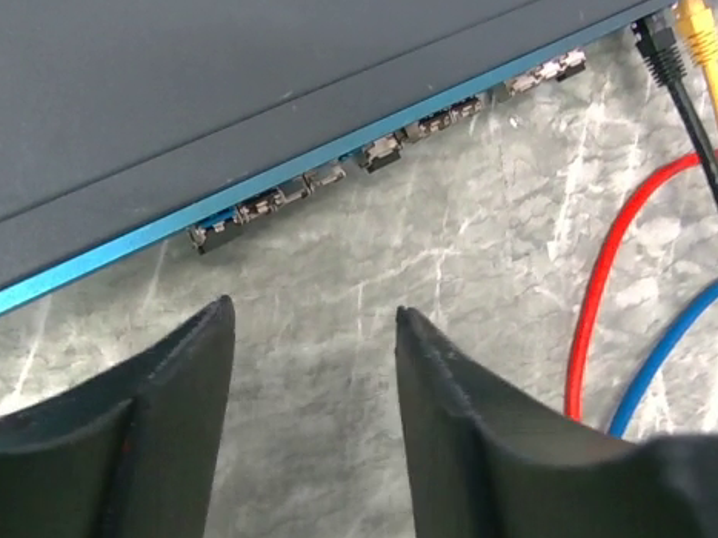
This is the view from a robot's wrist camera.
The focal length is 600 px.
the yellow plug at (698, 25) camera depth: 259 millimetres
camera distance the black plug at (658, 46) minus the point at (74, 443): 184 millimetres
camera depth of the point at (528, 231): 255 millimetres
the point at (608, 268) z-depth: 265 millimetres
